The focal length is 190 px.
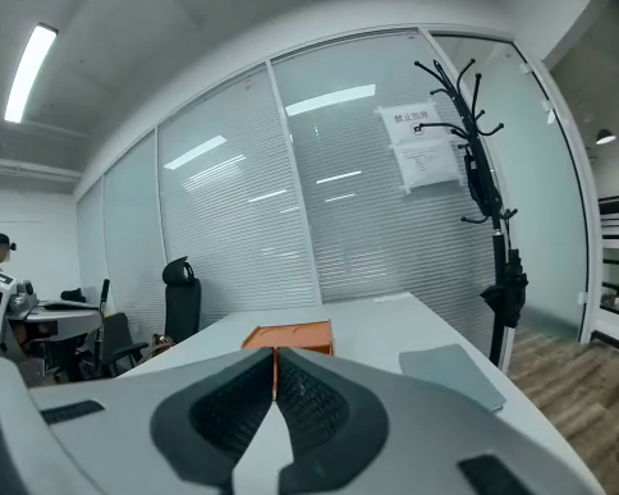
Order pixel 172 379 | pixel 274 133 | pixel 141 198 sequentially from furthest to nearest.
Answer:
1. pixel 141 198
2. pixel 274 133
3. pixel 172 379

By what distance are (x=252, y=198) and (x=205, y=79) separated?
3.943 ft

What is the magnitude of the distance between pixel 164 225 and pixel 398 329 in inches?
62.60

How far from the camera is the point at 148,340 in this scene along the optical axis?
131.4 centimetres

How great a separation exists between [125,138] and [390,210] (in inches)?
100.12

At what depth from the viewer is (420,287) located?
945 mm

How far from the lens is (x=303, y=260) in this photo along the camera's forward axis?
40.79 inches

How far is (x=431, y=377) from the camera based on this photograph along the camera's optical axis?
31.8 centimetres

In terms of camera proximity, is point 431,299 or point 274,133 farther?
point 274,133

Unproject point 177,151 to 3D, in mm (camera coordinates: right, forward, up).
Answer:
(-996, 1185, 762)

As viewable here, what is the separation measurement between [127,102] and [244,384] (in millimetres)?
3021

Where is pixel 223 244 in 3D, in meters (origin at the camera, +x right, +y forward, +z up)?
(-0.534, 1.119, 0.017)

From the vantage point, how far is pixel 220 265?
1.128 m

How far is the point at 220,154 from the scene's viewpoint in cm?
111.2

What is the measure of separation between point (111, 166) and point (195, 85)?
1.345 metres

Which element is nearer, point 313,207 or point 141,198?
point 313,207

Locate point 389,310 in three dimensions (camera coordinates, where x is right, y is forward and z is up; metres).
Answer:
(0.335, 0.771, -0.255)

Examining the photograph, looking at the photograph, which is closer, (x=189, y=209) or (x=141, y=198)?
(x=189, y=209)

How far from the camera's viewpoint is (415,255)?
94.5cm

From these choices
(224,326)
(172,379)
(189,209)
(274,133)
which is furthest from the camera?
(189,209)

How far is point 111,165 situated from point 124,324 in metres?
1.733

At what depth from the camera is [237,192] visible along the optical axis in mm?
1093

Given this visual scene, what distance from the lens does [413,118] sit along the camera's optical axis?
2.955 ft
